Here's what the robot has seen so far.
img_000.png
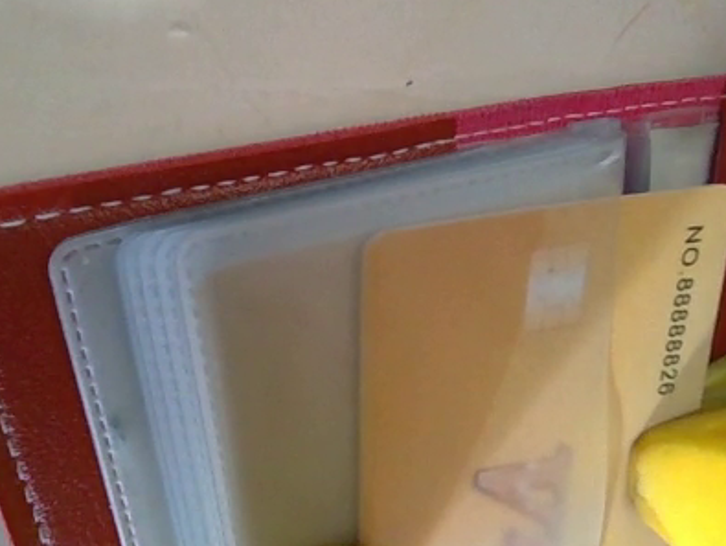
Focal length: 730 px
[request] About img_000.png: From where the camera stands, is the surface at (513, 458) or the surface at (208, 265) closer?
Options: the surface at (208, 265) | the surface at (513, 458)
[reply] the surface at (208, 265)
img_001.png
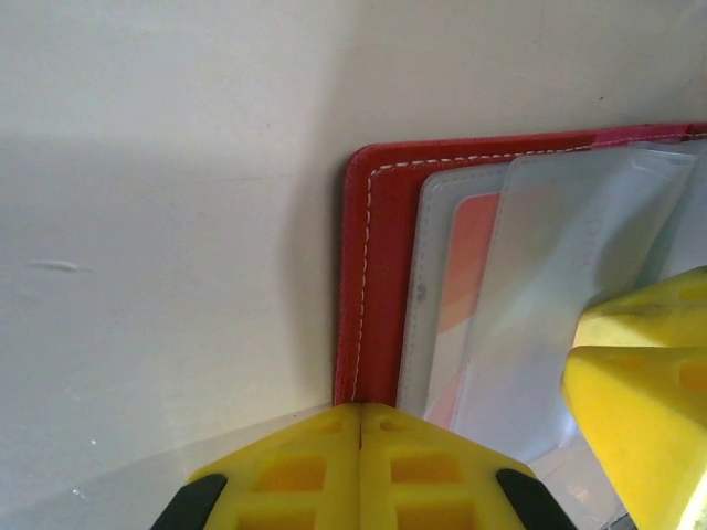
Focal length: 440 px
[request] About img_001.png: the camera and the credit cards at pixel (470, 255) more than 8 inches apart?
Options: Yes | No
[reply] No
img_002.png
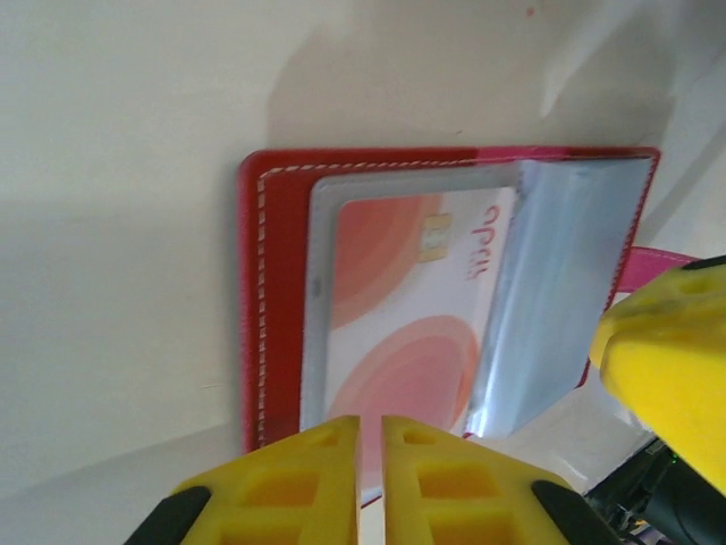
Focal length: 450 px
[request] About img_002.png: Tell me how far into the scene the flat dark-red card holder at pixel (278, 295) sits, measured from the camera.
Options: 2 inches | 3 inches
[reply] 3 inches
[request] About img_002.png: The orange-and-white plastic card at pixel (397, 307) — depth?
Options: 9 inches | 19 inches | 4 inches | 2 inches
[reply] 4 inches
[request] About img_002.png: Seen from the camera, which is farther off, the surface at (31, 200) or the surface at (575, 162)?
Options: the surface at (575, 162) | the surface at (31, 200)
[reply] the surface at (575, 162)
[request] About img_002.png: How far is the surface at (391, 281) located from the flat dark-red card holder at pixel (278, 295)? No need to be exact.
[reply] 1 inch
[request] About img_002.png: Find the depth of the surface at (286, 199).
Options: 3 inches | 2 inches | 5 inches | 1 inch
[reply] 3 inches
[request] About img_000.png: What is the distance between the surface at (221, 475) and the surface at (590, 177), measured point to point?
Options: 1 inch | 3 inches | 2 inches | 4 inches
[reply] 2 inches
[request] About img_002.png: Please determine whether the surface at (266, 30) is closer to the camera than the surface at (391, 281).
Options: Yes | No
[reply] Yes
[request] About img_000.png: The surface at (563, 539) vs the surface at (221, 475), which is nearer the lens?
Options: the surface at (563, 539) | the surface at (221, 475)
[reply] the surface at (221, 475)
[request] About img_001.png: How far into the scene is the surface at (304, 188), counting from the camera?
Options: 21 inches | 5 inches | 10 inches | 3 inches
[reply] 3 inches
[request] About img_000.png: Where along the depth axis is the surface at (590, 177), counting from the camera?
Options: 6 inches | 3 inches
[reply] 3 inches
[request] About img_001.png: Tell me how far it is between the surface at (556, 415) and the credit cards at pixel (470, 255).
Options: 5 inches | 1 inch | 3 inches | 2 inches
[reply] 3 inches
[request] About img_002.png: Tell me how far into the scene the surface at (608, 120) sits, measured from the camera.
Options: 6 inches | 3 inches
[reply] 6 inches
